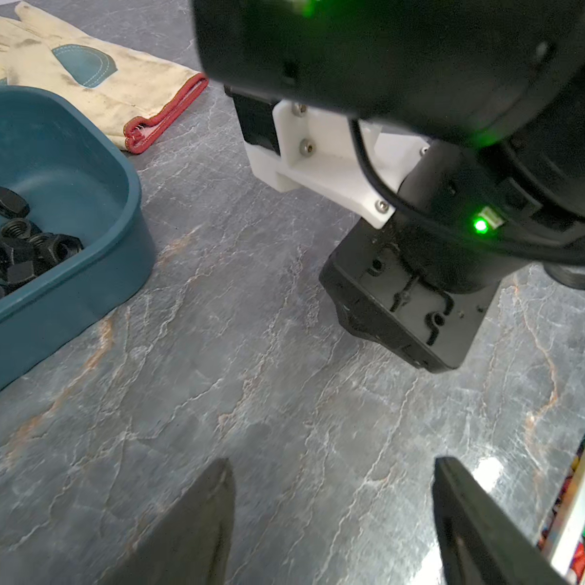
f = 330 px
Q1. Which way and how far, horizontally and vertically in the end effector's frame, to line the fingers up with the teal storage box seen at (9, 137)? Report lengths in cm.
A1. Shift 22.6 cm to the left and 7.3 cm up.

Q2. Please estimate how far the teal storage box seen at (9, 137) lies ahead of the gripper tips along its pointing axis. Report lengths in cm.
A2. About 18.9 cm, forward only.

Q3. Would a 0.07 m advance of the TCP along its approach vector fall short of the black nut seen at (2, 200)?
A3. Yes

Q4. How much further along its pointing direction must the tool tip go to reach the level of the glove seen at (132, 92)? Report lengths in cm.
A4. 30.6 cm forward.

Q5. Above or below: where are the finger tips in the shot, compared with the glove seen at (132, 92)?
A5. The finger tips appear below the glove seen at (132, 92) in the shot.

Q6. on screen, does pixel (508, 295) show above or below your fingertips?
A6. In the frame, pixel (508, 295) is above the fingertips.

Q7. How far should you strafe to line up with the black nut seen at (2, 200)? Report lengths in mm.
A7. About 231 mm to the left, I think.

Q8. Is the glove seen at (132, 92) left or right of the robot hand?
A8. My answer: left.

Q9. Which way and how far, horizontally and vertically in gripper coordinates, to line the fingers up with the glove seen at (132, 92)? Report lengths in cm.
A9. The in-plane displacement from the gripper axis to the glove seen at (132, 92) amounts to 19.3 cm to the left and 10.3 cm up.

